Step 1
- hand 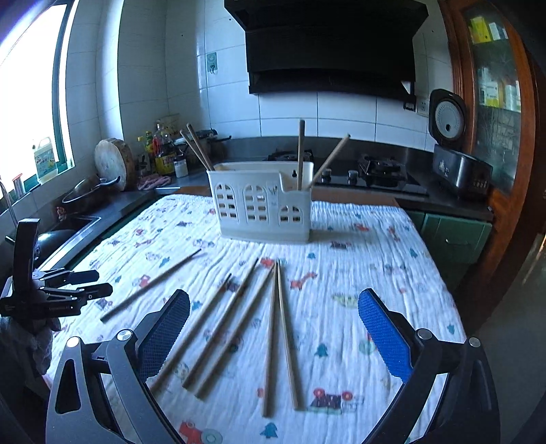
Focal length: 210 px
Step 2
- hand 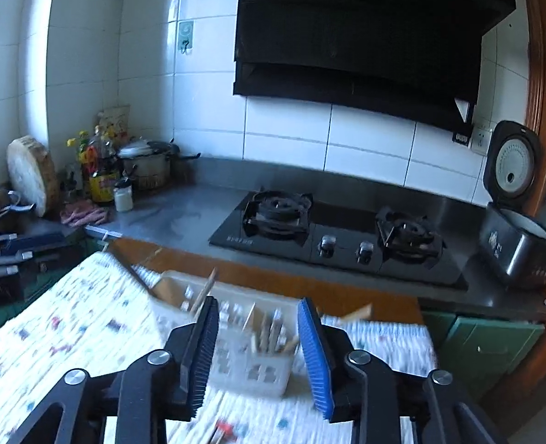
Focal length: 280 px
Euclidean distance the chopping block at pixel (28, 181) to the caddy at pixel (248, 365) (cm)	94.7
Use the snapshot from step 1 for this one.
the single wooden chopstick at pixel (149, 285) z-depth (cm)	30.9
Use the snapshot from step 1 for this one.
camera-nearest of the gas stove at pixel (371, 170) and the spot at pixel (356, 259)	spot at pixel (356, 259)
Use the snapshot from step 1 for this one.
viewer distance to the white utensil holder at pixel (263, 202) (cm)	36.9
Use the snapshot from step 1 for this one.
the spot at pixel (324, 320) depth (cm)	24.8
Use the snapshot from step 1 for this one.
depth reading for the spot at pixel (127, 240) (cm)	44.7
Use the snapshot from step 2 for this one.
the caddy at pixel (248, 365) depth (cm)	31.4
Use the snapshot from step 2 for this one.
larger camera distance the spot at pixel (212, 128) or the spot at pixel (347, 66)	spot at pixel (212, 128)
